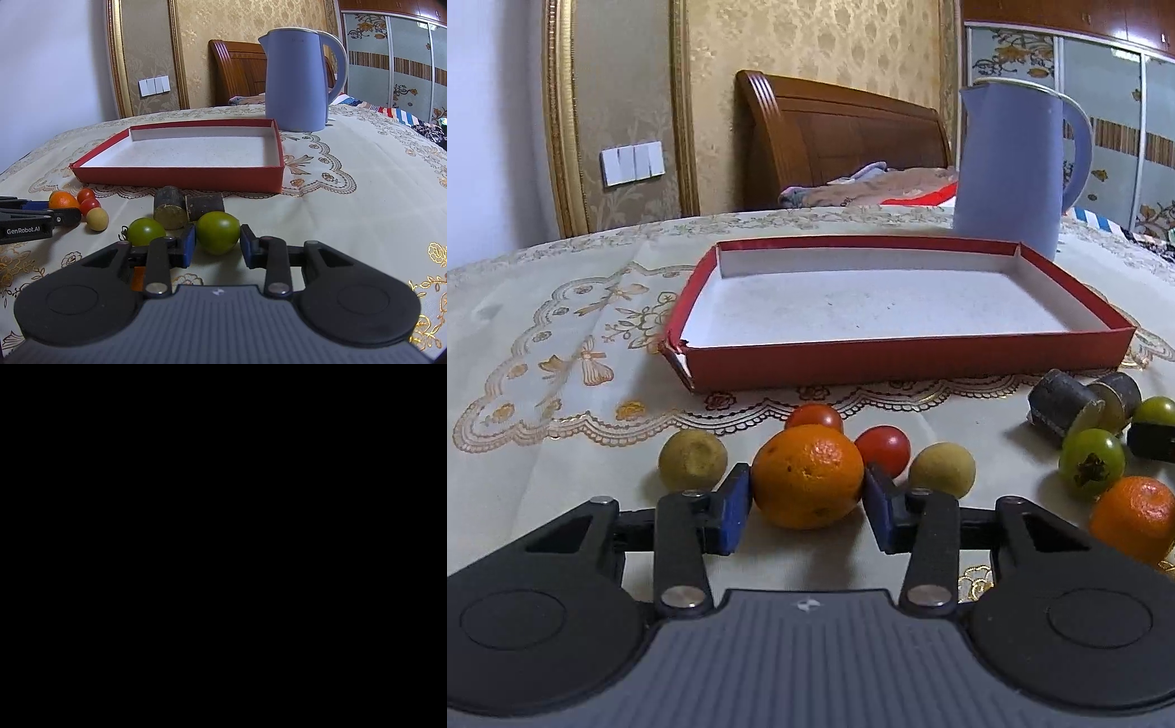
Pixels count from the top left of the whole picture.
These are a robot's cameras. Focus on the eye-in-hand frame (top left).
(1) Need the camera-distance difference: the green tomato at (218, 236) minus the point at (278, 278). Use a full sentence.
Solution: The extra depth of the green tomato at (218, 236) over the point at (278, 278) is 6.7 centimeters.
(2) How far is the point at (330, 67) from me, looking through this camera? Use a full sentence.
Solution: In this image, the depth of the point at (330, 67) is roughly 202.1 centimeters.
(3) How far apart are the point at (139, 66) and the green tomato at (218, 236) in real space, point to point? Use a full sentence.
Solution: The point at (139, 66) and the green tomato at (218, 236) sit about 107.3 centimeters from each other.
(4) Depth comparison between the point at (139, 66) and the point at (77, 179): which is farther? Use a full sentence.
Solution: Depth comparison of the point at (139, 66) and the point at (77, 179): the farther is the point at (139, 66).
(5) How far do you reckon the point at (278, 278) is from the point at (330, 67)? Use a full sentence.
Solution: The actual distance between the point at (278, 278) and the point at (330, 67) is close to 276.1 centimeters.
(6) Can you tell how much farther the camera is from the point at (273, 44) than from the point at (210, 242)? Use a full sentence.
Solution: The camera's distance to the point at (273, 44) is greater than its distance to the point at (210, 242) by 23.3 centimeters.
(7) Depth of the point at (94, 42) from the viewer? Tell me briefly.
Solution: The point at (94, 42) is at a depth of 77.5 centimeters.
